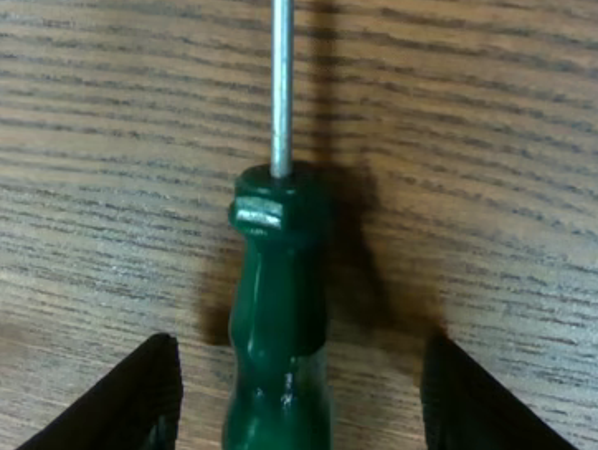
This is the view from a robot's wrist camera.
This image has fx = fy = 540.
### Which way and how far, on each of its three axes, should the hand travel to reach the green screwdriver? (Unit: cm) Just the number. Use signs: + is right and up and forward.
(-0.3, -0.2, -1.0)

